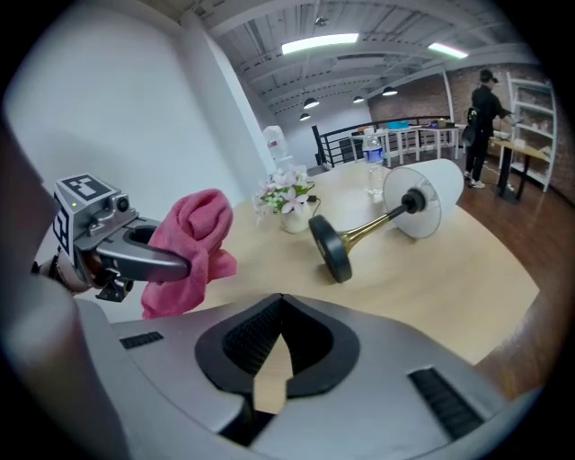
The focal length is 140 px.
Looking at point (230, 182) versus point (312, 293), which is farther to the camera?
point (230, 182)

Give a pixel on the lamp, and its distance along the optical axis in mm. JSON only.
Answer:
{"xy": [395, 216], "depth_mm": 225}

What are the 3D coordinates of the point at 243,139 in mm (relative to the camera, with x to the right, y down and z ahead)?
(-351, -776, 1036)

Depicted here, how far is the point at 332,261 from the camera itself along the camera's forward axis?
18.7cm

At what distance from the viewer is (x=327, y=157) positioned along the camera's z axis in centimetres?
383.0

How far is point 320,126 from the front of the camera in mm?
4504

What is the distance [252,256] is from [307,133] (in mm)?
5789

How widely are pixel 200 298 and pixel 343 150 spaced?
4294 mm

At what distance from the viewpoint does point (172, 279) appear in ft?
0.353

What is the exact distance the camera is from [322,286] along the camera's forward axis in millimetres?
253

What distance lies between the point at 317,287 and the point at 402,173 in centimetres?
30.1

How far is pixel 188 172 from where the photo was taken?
622mm

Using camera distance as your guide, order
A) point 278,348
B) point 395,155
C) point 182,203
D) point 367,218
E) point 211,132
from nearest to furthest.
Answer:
point 182,203, point 278,348, point 367,218, point 211,132, point 395,155

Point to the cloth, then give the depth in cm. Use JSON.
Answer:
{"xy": [193, 243], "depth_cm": 11.0}

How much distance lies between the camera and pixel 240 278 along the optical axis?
356 mm

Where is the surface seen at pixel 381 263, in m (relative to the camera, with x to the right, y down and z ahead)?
(0.199, 0.073, 0.236)

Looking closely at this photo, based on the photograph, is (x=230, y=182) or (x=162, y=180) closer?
(x=162, y=180)

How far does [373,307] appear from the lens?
0.179 metres

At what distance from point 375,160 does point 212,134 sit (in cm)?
115.9
